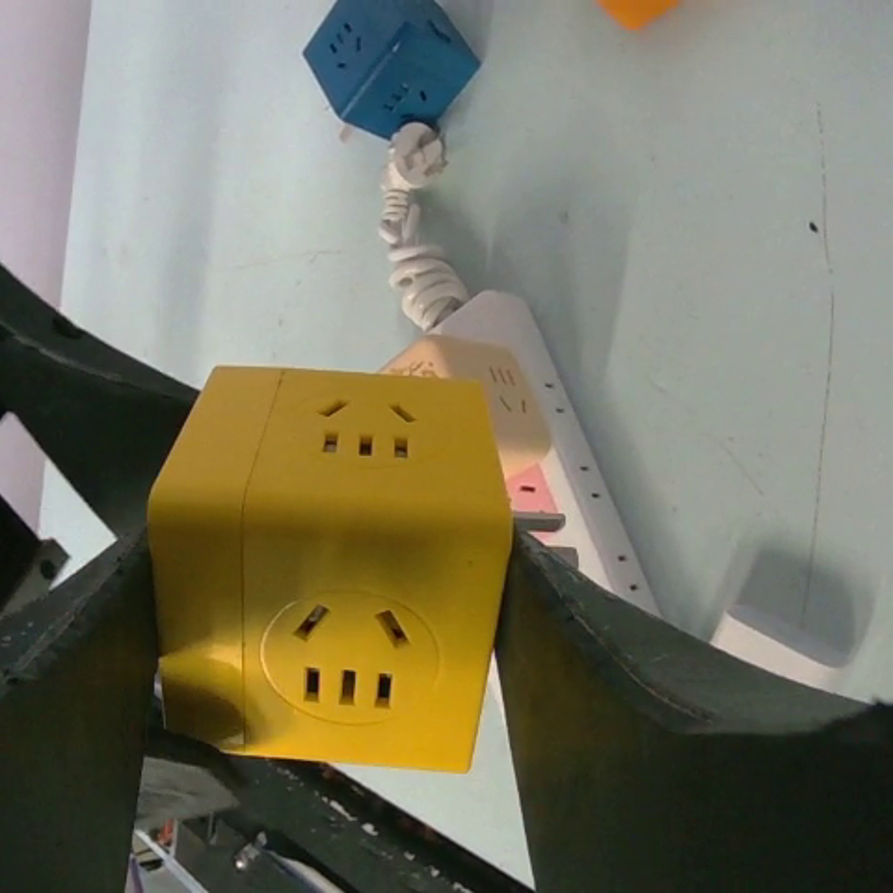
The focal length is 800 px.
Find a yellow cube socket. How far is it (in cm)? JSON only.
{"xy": [335, 596], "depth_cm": 13.0}
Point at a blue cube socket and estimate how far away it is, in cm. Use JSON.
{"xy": [391, 56], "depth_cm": 39.4}
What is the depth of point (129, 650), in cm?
12.1
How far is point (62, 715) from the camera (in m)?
0.094
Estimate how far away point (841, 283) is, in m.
0.296
